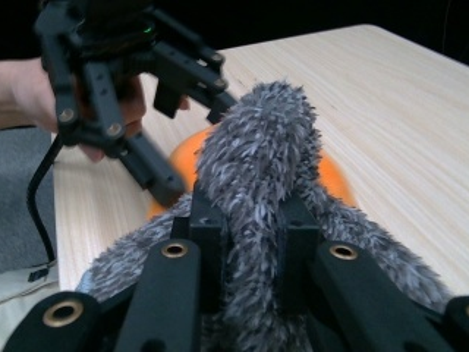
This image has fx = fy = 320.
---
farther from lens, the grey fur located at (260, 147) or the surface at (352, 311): grey fur located at (260, 147)
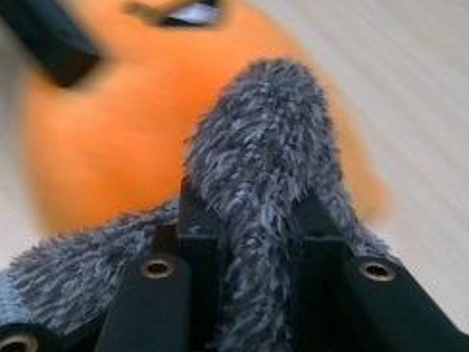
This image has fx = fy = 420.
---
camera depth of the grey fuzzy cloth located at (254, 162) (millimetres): 85
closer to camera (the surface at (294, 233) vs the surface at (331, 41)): surface at (294, 233)
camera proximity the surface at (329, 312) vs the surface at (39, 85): surface at (329, 312)
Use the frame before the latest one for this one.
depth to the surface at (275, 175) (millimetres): 83
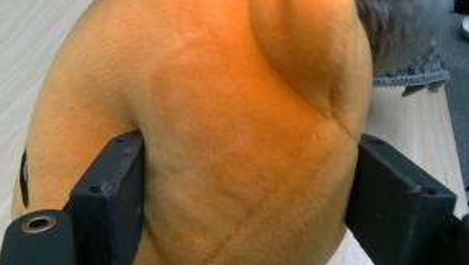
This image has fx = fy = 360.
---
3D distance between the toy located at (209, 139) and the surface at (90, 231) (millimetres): 30
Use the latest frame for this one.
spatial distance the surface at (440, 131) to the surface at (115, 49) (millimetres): 200
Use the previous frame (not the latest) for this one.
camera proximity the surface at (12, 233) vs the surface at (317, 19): surface at (12, 233)
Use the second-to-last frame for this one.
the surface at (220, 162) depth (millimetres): 86
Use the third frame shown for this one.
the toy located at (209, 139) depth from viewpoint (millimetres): 77
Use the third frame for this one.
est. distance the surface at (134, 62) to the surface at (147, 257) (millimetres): 46
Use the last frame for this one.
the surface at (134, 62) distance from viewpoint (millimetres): 82
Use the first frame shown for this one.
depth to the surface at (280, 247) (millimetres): 75
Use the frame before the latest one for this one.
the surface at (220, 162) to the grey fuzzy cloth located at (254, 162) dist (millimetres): 7
